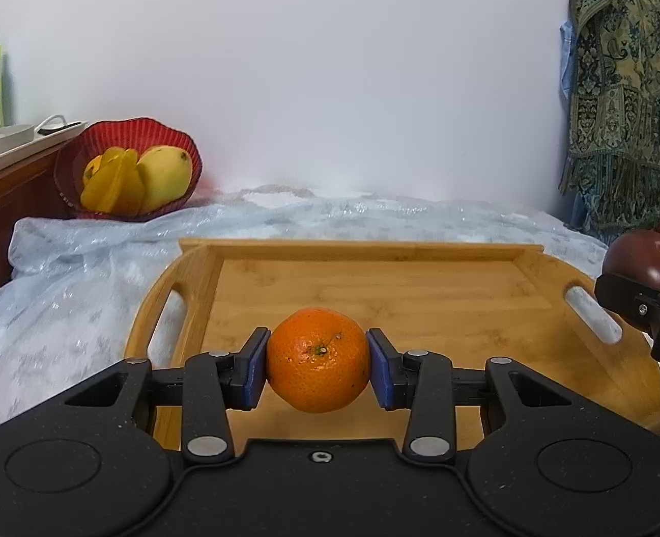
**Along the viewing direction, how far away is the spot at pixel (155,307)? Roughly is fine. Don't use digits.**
two hundred twenty-seven millimetres

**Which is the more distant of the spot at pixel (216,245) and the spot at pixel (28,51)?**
the spot at pixel (28,51)

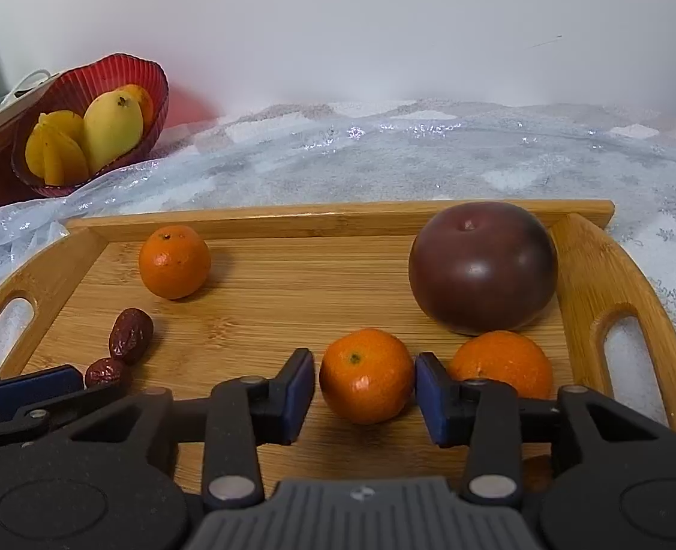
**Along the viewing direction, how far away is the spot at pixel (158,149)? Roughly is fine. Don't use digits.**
four hundred ninety-nine millimetres

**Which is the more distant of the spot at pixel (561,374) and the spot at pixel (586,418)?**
the spot at pixel (561,374)

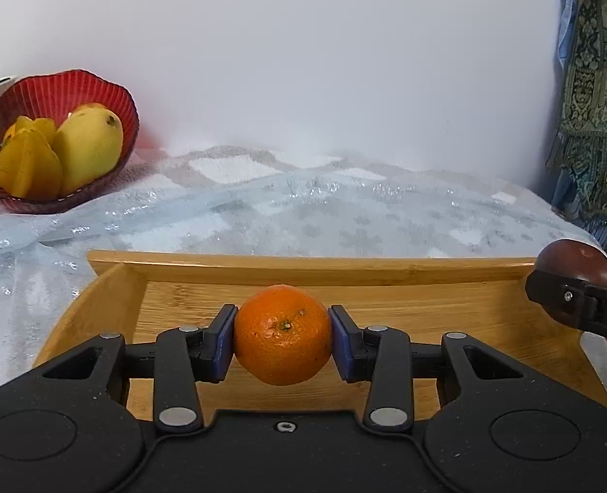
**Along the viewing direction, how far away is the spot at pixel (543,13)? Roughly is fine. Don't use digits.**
four hundred twenty-three millimetres

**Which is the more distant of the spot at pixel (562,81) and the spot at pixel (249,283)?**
the spot at pixel (562,81)

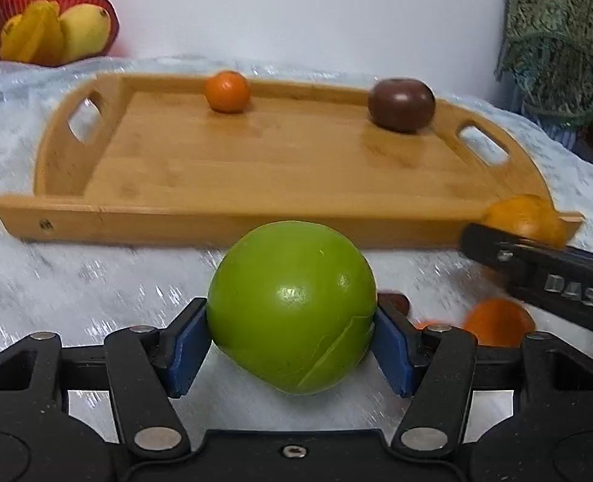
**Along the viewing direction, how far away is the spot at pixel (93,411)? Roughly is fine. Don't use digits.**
one hundred sixty-one millimetres

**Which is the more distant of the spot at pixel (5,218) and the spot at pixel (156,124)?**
the spot at pixel (156,124)

